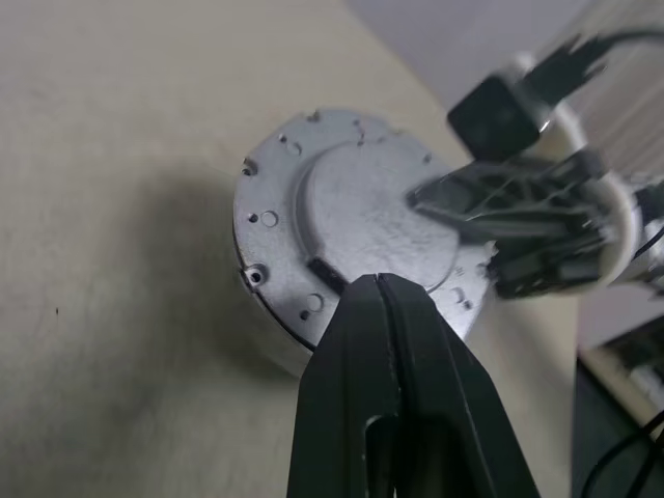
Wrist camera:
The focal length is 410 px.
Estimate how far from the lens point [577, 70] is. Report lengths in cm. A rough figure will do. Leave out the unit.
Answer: 17
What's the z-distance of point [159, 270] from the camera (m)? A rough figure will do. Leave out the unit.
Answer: 0.16
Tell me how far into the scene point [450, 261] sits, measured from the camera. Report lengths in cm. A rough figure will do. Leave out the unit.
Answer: 14
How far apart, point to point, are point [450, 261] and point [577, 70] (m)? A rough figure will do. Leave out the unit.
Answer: 0.11
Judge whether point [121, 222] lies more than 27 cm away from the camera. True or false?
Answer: False
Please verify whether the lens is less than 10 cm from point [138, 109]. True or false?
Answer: False
